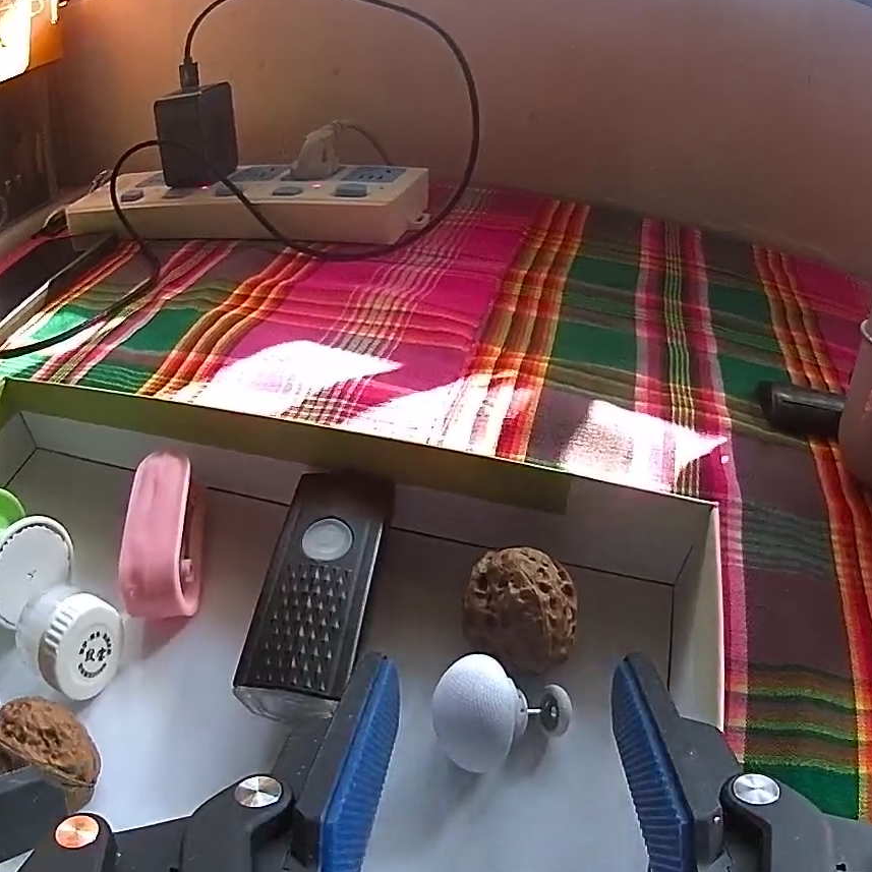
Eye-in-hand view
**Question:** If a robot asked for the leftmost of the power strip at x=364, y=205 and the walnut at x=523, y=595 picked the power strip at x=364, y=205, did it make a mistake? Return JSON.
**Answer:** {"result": "no"}

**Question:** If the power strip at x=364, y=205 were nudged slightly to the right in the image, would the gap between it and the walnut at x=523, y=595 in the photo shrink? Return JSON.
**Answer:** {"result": "yes"}

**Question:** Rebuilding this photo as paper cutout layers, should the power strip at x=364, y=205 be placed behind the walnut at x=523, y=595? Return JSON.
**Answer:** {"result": "yes"}

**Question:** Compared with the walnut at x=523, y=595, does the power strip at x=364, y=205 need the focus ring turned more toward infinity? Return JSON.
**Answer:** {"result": "yes"}

